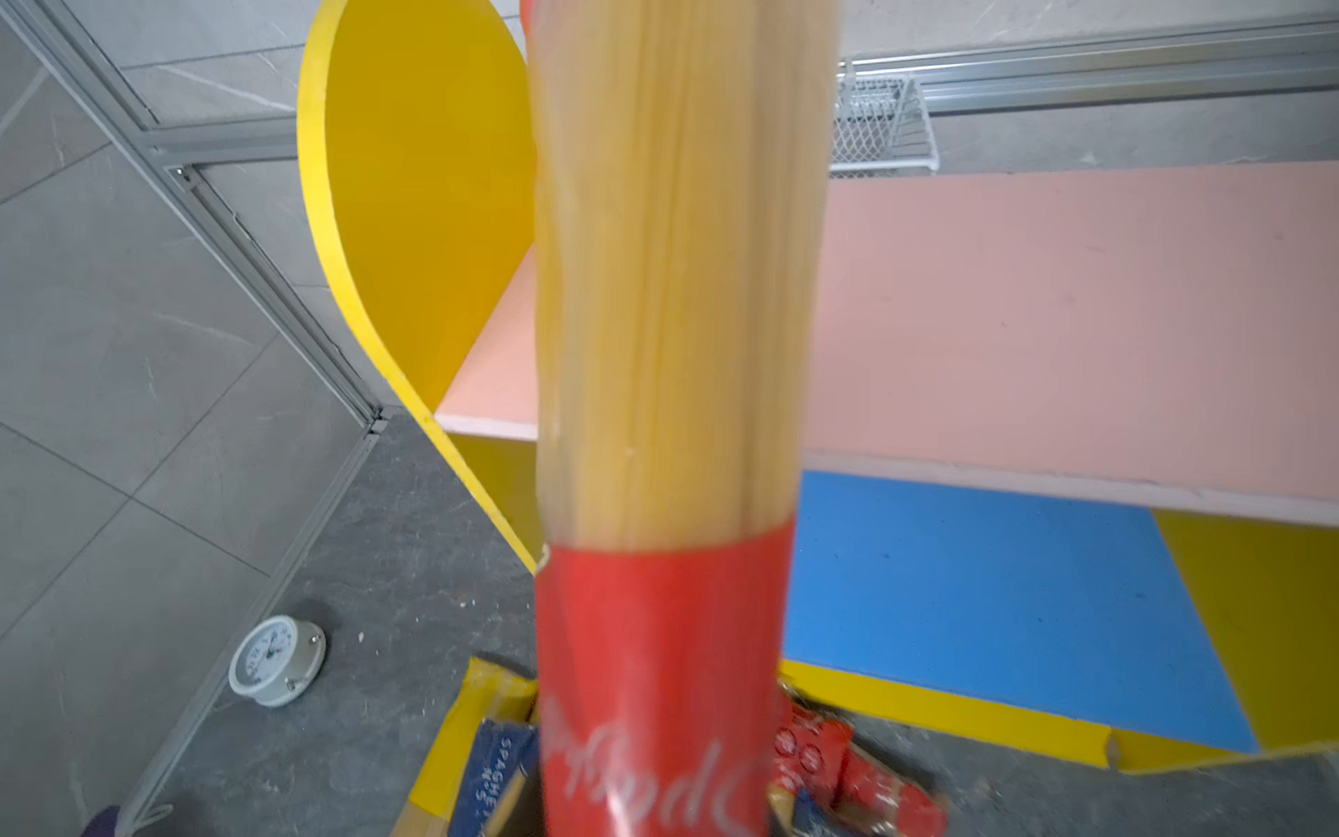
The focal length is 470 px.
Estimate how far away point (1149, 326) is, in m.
0.194
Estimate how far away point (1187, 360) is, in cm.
18.2
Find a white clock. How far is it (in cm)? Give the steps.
Location: (281, 652)
Endpoints: (242, 642), (313, 678)
Size in pixels = √((313 − 242)² + (678 − 642)²) = 80 px
True size ≈ 9.7 cm
Depth = focal length × true size ÷ size in pixels = 470 × 9.7 ÷ 80 = 57.0 cm
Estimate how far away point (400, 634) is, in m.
0.580
